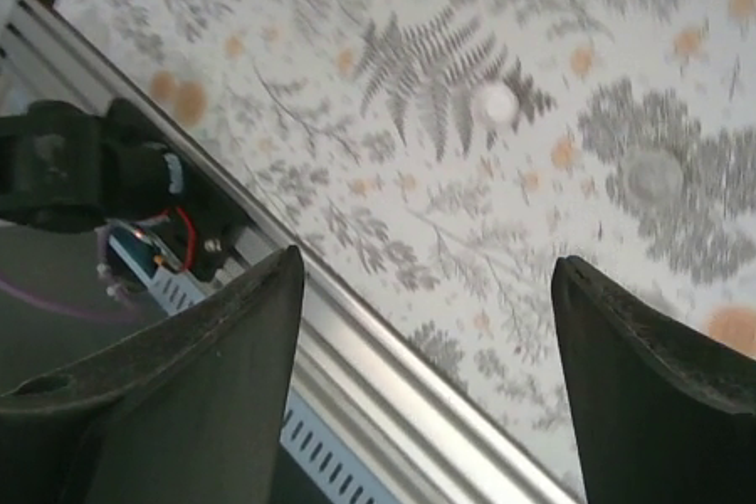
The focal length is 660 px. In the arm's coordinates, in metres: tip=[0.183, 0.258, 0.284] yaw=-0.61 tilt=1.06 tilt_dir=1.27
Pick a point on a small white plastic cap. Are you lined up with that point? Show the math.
Small white plastic cap: pixel (494, 101)
Spot straight below the gripper: (651, 259)
Error right in the image ≈ -0.097 m
Error up in the image ≈ 0.103 m
Image right, in the arm's axes = (cos(yaw), sin(yaw)) = (cos(-0.61), sin(-0.61)) = (0.820, -0.573)
Image up, in the arm's axes = (-sin(yaw), cos(yaw)) = (0.573, 0.820)
Move = error right · image right + error up · image up = -0.097 · (0.820, -0.573) + 0.103 · (0.573, 0.820) = (-0.021, 0.140) m
Target = tip + move = (0.183, 0.258) + (-0.021, 0.140) = (0.162, 0.398) m
Distance to move = √((-0.021)² + 0.140²) = 0.142 m
Lined up (within 0.02 m)? 0.142 ≥ 0.02, so no
